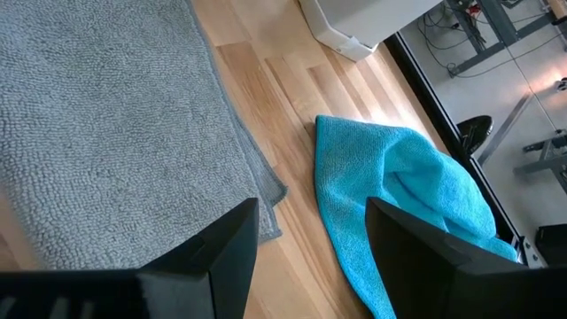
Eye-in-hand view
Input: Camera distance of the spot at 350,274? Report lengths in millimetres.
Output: 248mm.
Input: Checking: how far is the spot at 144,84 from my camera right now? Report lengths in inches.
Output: 8.2in.
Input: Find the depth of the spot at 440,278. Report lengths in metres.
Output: 0.063m.
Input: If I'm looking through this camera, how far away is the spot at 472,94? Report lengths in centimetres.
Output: 270.9cm.
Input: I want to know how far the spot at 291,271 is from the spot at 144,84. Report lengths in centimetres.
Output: 17.9cm.
